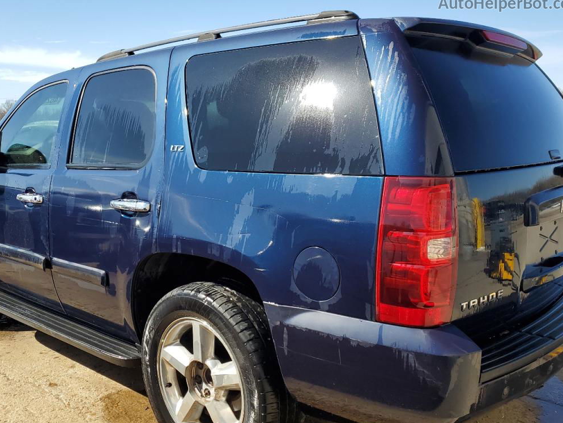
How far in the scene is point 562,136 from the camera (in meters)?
2.76

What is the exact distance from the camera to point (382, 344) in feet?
6.27

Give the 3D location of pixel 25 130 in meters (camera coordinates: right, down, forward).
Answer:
(-1.74, -0.55, 3.71)

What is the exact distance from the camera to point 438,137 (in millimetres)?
1949

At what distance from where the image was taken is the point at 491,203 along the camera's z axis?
2056 mm

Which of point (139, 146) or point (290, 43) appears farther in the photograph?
point (139, 146)

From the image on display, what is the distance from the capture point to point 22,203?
3.40 meters

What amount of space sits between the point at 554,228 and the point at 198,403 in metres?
1.79

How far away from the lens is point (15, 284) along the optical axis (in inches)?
145

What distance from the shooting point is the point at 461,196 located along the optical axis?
6.37 feet

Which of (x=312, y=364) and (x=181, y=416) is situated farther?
(x=181, y=416)

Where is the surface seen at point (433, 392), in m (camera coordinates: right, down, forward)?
(0.51, 0.61, 1.86)

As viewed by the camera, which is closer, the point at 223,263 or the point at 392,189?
the point at 392,189

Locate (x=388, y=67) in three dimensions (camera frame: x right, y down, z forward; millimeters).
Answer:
(386, -519, 2032)

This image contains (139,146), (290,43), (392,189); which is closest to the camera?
(392,189)

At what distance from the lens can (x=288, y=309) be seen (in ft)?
6.94

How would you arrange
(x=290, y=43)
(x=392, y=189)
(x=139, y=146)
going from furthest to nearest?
1. (x=139, y=146)
2. (x=290, y=43)
3. (x=392, y=189)

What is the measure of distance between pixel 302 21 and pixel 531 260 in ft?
4.59

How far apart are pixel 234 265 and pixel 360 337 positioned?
24.0 inches

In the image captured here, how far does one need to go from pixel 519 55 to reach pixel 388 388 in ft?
5.74

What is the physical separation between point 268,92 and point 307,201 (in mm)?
559

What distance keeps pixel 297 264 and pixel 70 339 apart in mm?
1635

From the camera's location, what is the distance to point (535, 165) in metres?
2.39
